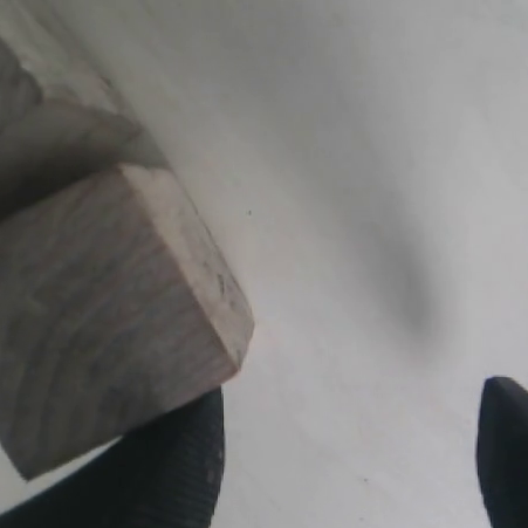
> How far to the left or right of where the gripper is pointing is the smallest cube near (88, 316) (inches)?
1.7 left
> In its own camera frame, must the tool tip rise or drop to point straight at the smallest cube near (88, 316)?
up
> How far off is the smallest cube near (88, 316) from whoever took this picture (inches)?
3.7
